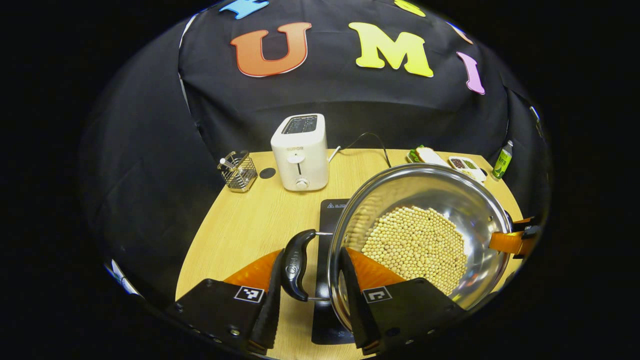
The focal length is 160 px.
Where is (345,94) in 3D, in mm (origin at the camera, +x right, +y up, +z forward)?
(97, 359, 492)

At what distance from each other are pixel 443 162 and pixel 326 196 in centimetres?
42.2

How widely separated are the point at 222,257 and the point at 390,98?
76.6cm

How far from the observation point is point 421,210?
0.682 feet

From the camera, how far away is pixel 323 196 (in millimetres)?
400

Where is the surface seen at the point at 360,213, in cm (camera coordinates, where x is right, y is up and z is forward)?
(4.9, -4.2, 17.8)

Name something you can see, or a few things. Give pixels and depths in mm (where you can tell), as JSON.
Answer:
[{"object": "wire basket", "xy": [239, 171]}, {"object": "dark cooktop", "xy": [331, 210], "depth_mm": 306}, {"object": "white toaster", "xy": [300, 152], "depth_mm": 323}]

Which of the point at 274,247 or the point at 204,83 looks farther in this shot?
the point at 204,83

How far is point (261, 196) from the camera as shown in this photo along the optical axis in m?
0.409

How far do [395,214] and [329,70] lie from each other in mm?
551

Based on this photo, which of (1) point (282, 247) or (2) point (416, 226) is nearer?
(2) point (416, 226)

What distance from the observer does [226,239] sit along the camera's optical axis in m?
0.304

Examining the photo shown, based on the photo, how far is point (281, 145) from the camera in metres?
0.315

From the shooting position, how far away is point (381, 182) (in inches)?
7.15

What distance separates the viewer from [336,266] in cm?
11.5

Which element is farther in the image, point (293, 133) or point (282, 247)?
point (293, 133)

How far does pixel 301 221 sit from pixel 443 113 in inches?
30.13

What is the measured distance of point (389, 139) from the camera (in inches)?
23.73
